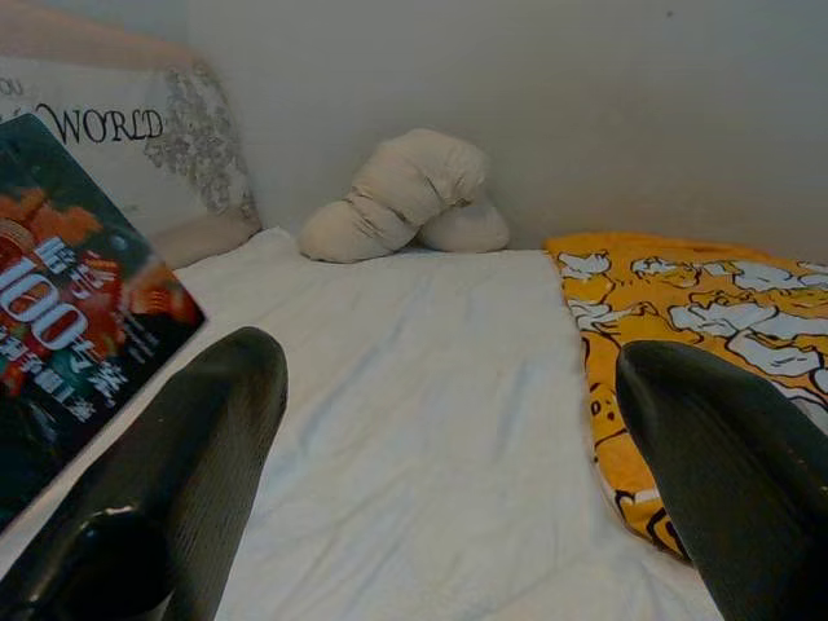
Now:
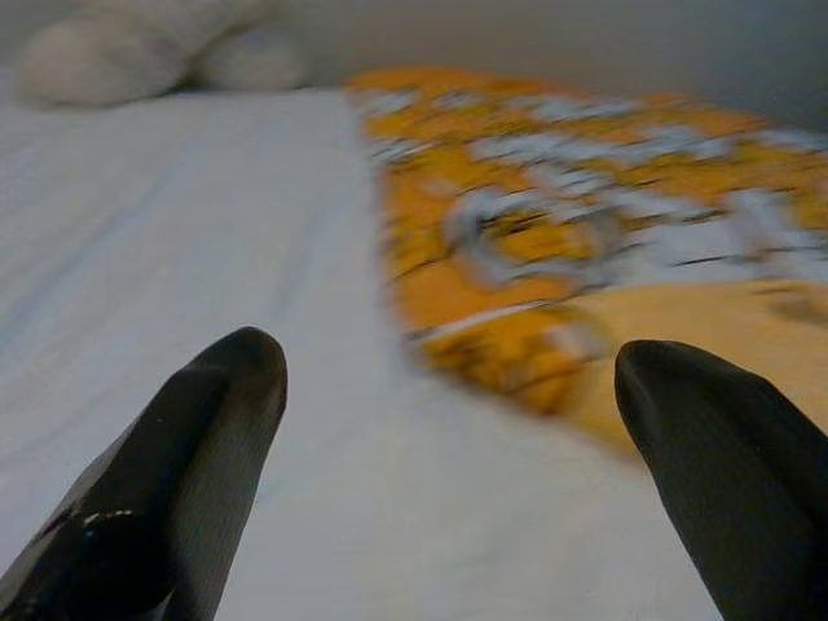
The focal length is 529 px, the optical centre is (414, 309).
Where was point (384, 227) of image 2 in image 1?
[588, 389]
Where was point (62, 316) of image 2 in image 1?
[334, 436]
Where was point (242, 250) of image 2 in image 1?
[464, 397]
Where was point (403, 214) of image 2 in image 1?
[605, 378]
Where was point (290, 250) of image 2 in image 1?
[503, 401]
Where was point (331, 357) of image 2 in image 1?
[544, 506]
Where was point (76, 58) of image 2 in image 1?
[339, 227]
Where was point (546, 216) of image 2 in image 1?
hidden
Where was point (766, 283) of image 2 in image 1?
out of view
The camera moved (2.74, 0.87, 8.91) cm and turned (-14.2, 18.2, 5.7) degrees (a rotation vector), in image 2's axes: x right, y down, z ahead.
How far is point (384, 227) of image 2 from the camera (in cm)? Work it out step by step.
Match in image 1: (588, 389)
Lens distortion: small
Without the rotation = (588, 389) rotated by (14.2, -18.2, -5.7) degrees = (413, 247)
Shift in x = 413 - 384 = 29 px
Pixels from centre = 413 - 414 = -1 px
Depth = (focal length × move right - pixels from centre × move ahead) / shift = (529 × 2.74 - (-1) × 8.91) / 29 = (1449.46 - (-8.91)) / 29 = 1458.37 / 29 = 50.3 cm
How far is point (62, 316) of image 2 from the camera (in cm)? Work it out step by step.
Match in image 1: (334, 436)
Lens distortion: small
Without the rotation = (334, 436) rotated by (14.2, -18.2, -5.7) degrees = (160, 324)
Shift in x = 160 - 62 = 98 px
Pixels from centre = 160 - 414 = -254 px
Depth = (focal length × move right - pixels from centre × move ahead) / shift = (529 × 2.74 - (-254) × 8.91) / 98 = (1449.46 - (-2263.14)) / 98 = 3712.6 / 98 = 37.9 cm
